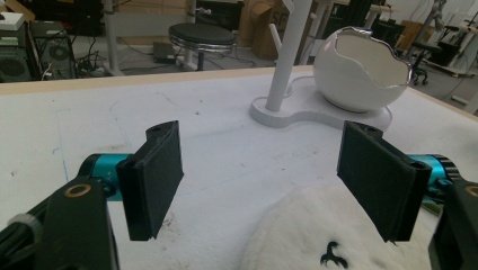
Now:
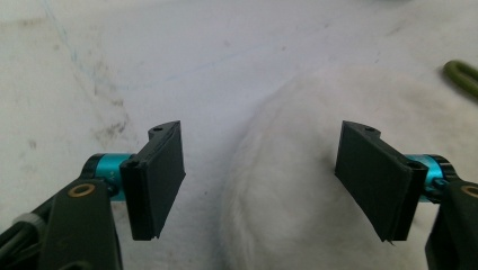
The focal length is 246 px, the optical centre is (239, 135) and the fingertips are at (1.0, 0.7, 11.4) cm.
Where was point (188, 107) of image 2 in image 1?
[215, 210]
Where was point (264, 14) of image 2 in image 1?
[269, 143]
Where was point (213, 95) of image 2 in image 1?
[232, 202]
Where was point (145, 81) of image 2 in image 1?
[186, 190]
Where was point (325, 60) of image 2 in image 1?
[314, 178]
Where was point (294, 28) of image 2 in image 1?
[291, 154]
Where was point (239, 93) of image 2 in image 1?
[250, 202]
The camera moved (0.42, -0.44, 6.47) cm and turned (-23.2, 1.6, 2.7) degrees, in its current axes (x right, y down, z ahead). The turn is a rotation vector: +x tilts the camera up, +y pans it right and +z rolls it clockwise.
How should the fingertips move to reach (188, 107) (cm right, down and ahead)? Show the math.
Match in image 1: (215, 210)
Lens distortion: small
Without the rotation = (215, 210) rotated by (23.2, -1.6, -2.7) degrees = (210, 109)
Shift in x = 210 - 188 = 22 px
Pixels from centre = 210 - 239 = -29 px
Depth = (focal length * move right - pixels from centre * move ahead) / shift = (246 * 0.42 - (-29) * 6.47) / 22 = (103.32 - (-187.63)) / 22 = 290.95 / 22 = 13.2 cm
Right of the camera = (x - centre x) * depth / focal length = (188 - 239) * 13.2 / 246 = -2.7 cm
Down from the camera = (y - centre y) * depth / focal length = (107 - 135) * 13.2 / 246 = -1.5 cm
Offset = (right, down, depth) - fingertips = (-2.7, -1.5, 13.2) - (1.0, 0.7, 11.4) = (-3.7, -2.2, 1.8) cm
Between the fingers? no
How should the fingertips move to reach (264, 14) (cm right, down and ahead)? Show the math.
Match in image 1: (269, 143)
Lens distortion: small, but there's too little parallax to triangulate reliably
Estimated depth: about 20.1 cm
Right of the camera = (x - centre x) * depth / focal length = (264 - 239) * 20.1 / 246 = 2.0 cm
Down from the camera = (y - centre y) * depth / focal length = (14 - 135) * 20.1 / 246 = -9.9 cm
Offset = (right, down, depth) - fingertips = (2.0, -9.9, 20.1) - (1.0, 0.7, 11.4) = (1.0, -10.6, 8.7) cm
Between the fingers? no
